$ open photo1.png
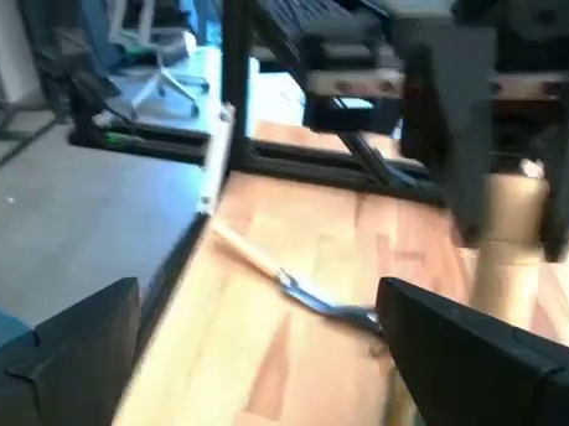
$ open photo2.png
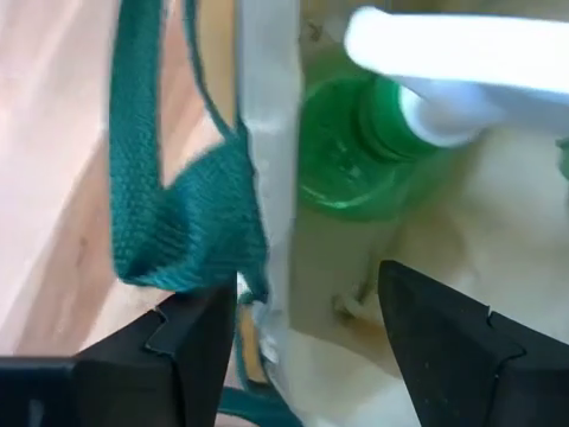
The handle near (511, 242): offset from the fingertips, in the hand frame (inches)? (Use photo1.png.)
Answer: right 3.3, up 0.1, forward 1.0
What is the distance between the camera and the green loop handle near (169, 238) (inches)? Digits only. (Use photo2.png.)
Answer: 3.4
